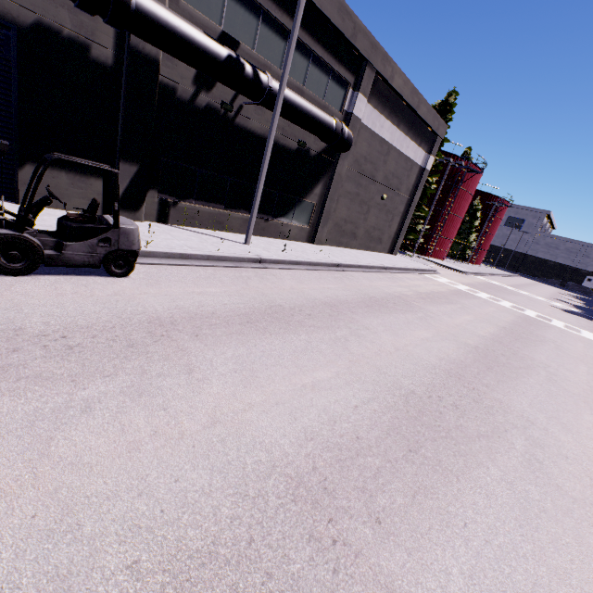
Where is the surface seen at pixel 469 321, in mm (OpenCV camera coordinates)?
(6998, 994, 12008)

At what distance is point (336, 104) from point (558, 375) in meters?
15.4

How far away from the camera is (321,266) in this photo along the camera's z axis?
13750mm

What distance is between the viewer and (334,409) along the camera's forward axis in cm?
436

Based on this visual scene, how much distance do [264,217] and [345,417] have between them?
1292 centimetres

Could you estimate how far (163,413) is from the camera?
3.42 m

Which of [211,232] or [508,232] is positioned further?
[508,232]

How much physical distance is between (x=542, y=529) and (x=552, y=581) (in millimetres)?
640

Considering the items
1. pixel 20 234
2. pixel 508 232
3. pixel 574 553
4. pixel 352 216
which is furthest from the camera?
pixel 508 232

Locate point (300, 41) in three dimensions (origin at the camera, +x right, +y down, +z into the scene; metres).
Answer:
(0.18, -11.08, 12.87)

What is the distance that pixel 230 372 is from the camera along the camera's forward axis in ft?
14.8

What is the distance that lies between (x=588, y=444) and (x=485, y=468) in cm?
311

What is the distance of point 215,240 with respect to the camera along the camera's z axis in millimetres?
11742

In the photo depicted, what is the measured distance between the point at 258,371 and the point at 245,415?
1.03 meters

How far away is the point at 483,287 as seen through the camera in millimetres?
24703

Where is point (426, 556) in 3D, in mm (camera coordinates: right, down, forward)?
(1198, 2392, 2729)

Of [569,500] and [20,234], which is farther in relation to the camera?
[20,234]

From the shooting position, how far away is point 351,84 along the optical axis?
15.7 metres

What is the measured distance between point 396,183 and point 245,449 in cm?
2344

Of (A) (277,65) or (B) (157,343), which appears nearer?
(B) (157,343)

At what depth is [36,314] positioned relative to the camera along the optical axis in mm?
4508

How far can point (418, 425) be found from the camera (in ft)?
14.9

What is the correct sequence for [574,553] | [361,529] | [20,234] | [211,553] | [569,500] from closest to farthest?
1. [211,553]
2. [361,529]
3. [574,553]
4. [569,500]
5. [20,234]
